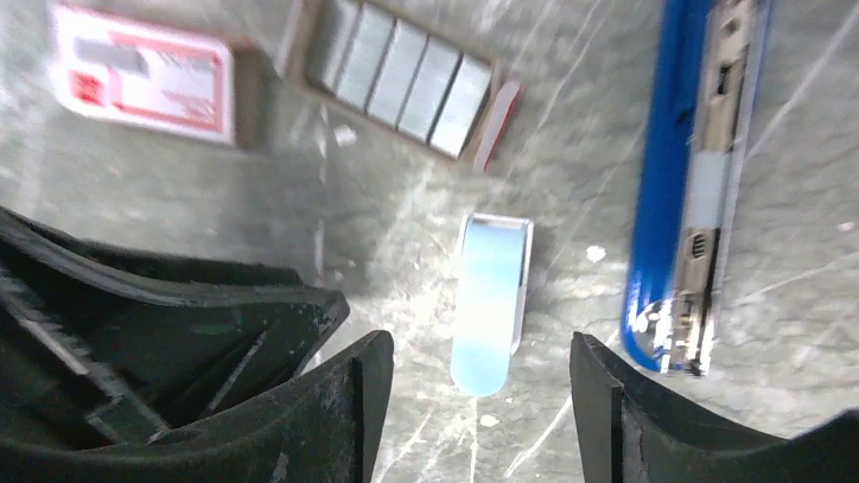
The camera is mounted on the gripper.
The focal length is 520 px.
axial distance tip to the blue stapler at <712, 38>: 81 mm
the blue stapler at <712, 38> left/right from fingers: right: 72 mm
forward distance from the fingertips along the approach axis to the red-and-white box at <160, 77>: 99 mm
